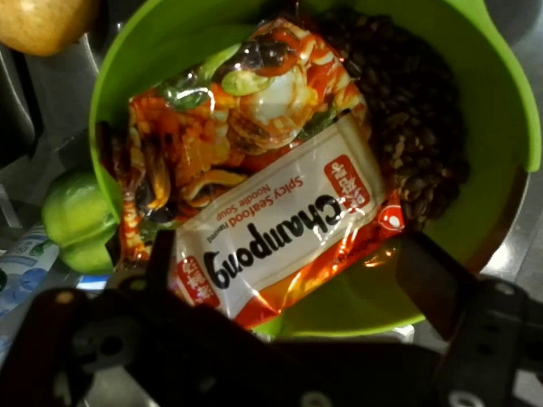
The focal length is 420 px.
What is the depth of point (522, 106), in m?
0.139
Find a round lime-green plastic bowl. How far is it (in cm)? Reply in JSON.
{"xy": [176, 30], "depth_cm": 19.8}
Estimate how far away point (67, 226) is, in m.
0.268
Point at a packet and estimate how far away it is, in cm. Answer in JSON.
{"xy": [247, 170], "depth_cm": 19.9}
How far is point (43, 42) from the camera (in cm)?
22.1
